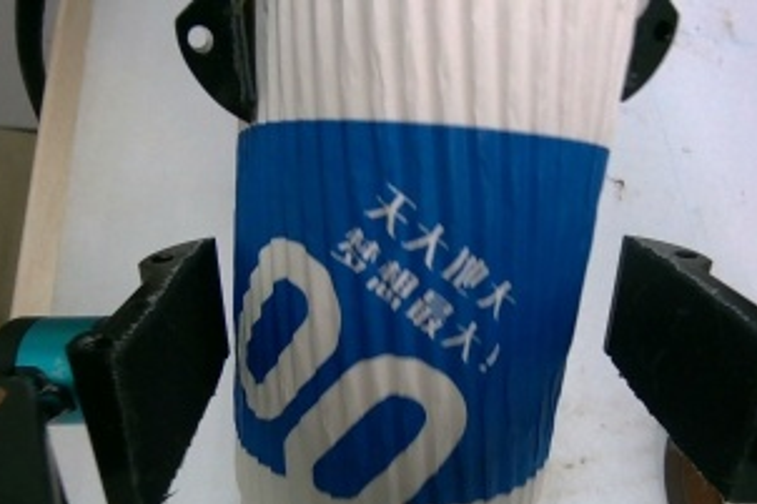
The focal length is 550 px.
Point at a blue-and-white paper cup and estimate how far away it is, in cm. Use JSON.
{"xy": [422, 151], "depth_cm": 7.4}
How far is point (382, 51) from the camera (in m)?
0.071
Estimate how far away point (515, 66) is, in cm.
7.3
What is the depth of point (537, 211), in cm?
8.0
